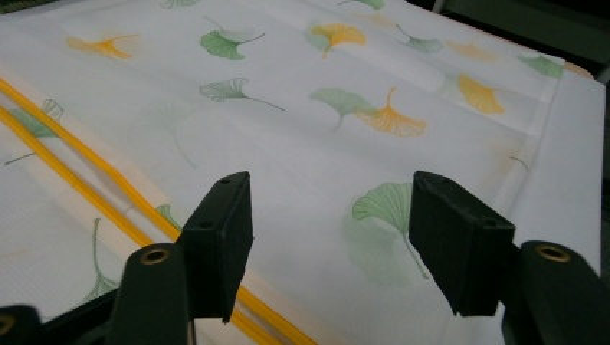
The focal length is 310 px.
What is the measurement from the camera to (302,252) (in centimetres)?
16.6

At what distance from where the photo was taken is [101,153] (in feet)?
0.628

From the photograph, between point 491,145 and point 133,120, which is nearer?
point 133,120

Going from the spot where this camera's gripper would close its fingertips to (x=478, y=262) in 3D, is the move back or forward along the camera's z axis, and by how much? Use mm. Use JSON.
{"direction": "back", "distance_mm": 43}

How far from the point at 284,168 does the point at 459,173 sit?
0.124 m

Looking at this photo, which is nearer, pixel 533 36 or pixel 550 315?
pixel 550 315

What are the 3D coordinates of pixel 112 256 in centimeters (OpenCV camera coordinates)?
(-9.4, 4.2, 15.3)

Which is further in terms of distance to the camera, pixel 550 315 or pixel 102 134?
pixel 102 134

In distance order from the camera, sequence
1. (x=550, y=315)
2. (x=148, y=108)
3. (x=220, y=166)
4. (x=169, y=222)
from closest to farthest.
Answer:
(x=550, y=315)
(x=169, y=222)
(x=220, y=166)
(x=148, y=108)

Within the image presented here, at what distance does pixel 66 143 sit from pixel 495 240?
0.231m

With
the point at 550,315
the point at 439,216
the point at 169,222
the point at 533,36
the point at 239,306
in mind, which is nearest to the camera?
the point at 550,315

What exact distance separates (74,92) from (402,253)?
24.8cm

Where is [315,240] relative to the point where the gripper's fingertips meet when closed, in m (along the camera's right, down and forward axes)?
(-0.003, 0.031, 0.059)

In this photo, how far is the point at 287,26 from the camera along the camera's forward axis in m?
0.323

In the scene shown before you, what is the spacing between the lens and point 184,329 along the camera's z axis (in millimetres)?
48

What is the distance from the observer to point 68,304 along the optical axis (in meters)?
0.138

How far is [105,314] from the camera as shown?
63 millimetres

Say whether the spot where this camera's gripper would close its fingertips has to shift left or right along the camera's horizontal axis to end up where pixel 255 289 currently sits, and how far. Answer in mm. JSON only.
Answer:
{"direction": "left", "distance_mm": 33}

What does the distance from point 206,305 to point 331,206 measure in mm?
123

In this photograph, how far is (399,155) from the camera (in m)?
0.223

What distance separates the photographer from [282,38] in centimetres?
30.8

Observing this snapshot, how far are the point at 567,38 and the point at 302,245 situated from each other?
1755 mm

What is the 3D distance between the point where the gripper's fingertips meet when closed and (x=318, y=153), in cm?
10.4

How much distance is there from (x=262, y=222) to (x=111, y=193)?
0.087 m

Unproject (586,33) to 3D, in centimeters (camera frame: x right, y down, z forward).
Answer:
(118.4, -58.4, 131.0)

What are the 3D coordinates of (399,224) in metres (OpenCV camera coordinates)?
(0.056, 0.031, 0.185)

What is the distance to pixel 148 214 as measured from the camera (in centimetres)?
16.9
